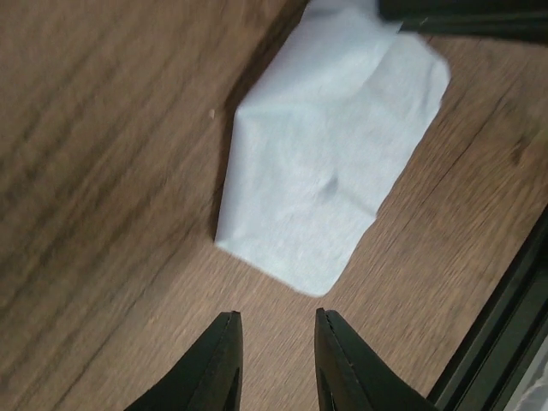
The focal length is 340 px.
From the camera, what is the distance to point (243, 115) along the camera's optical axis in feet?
0.479

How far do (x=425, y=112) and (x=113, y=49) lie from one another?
0.150m

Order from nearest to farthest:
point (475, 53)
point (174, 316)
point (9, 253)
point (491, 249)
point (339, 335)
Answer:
point (339, 335), point (9, 253), point (174, 316), point (475, 53), point (491, 249)

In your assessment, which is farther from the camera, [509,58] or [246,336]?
[509,58]

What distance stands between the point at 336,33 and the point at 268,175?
0.229ft

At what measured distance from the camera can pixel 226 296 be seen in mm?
154

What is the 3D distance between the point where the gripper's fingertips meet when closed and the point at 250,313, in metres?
0.066

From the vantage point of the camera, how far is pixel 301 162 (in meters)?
0.157

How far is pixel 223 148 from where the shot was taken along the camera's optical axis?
0.145m

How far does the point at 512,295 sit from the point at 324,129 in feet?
0.556

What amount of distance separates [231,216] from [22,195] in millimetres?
79

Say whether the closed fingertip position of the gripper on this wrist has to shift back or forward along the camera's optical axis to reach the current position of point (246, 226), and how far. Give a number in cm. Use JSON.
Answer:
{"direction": "forward", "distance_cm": 5.7}

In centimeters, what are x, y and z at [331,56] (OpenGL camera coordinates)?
(2.4, 6.8, -14.9)

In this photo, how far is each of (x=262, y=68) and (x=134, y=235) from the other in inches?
3.55

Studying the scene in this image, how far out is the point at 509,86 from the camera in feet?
0.636

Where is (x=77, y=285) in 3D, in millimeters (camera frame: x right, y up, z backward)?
(-80, -31, -133)

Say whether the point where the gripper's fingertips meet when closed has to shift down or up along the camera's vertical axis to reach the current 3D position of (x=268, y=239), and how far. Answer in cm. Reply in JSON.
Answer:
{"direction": "up", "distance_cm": 2.0}

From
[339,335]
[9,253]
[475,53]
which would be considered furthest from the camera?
[475,53]

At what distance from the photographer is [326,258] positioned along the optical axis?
0.167 meters

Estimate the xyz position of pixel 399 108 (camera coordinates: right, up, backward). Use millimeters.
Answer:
(62, 51, -171)

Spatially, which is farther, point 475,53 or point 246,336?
point 475,53

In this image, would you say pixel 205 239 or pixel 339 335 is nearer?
pixel 339 335

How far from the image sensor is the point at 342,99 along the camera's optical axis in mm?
159

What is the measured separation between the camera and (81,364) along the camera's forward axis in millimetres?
137

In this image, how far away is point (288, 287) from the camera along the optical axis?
0.536 feet

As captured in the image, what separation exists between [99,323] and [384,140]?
0.508 feet

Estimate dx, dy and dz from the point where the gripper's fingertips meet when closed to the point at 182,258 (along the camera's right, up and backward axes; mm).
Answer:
(-42, 13, -50)
